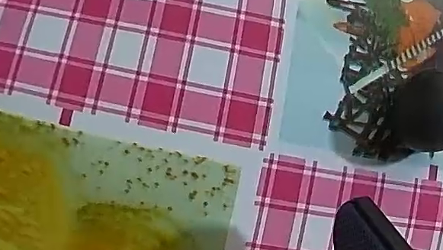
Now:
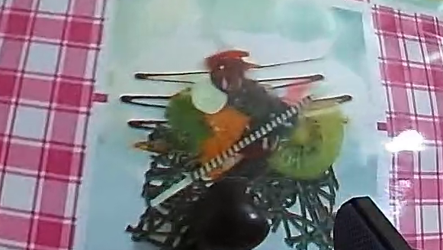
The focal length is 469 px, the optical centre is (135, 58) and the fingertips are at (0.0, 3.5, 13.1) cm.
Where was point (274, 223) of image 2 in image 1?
out of view
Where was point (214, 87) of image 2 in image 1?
out of view
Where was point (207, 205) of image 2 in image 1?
[406, 96]
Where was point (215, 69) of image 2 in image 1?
out of view
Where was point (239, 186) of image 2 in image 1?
[442, 77]
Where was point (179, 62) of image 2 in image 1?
out of view
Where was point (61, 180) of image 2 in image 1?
[257, 56]
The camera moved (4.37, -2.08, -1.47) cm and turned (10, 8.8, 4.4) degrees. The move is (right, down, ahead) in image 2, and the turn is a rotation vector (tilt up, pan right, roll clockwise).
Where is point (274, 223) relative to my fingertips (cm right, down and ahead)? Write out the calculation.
In image 1: out of view, so can't triangulate
Depth by eye ~ 16.1 cm
Right of the camera ~ 5.1 cm
Down from the camera ~ 6.1 cm
Offset = (right, down, depth) - fingertips = (5.1, 6.1, 16.1) - (0.0, 3.5, 13.1) = (5.1, 2.6, 3.0) cm
If I closed now, would that point be between the fingertips? no
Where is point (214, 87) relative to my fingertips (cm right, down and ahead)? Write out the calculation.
In image 1: out of view, so can't triangulate
Depth by eye ~ 18.3 cm
Right of the camera = (x - centre x) * depth / focal length = (214 - 135) * 18.3 / 469 = 3.1 cm
Down from the camera = (y - centre y) * depth / focal length = (87 - 58) * 18.3 / 469 = 1.1 cm
Offset = (right, down, depth) - fingertips = (3.1, 1.1, 18.3) - (0.0, 3.5, 13.1) = (3.1, -2.4, 5.2) cm
If I closed now, would that point be between the fingertips? no
